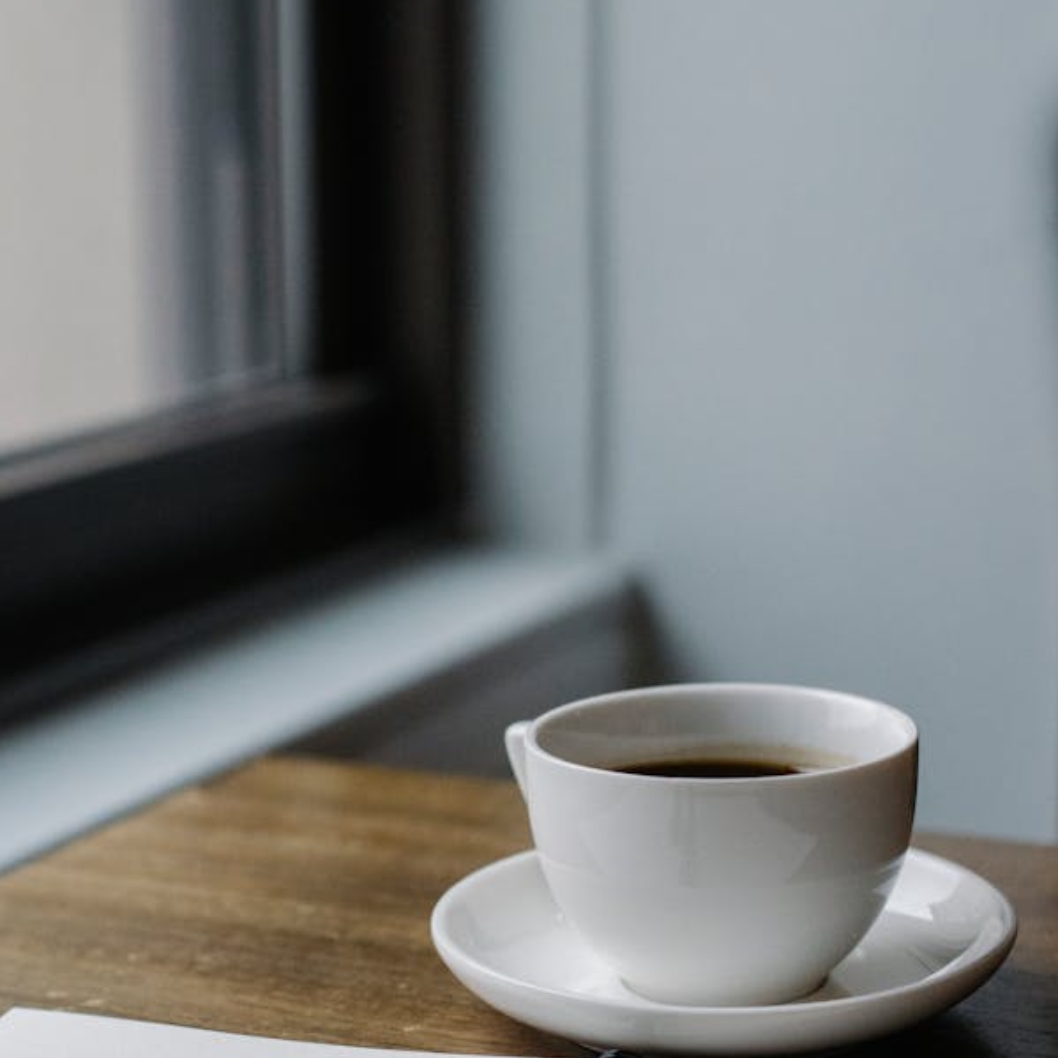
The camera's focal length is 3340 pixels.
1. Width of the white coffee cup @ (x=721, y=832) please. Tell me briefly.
The real-world width of the white coffee cup @ (x=721, y=832) is close to 9.8 centimeters.
